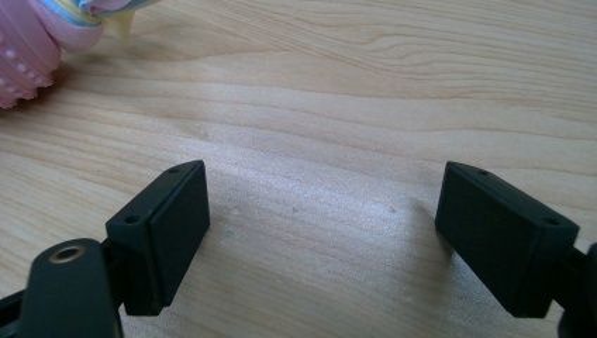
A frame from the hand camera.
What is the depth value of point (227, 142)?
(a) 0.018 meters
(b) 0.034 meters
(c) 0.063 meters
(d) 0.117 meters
d

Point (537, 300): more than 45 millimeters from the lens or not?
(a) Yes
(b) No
a

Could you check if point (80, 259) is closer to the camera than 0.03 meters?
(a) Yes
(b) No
b

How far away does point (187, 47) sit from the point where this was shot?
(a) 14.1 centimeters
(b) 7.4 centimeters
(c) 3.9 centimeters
a

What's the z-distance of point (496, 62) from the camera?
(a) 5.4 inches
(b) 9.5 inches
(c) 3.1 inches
a

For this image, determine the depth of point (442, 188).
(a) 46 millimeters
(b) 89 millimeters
b

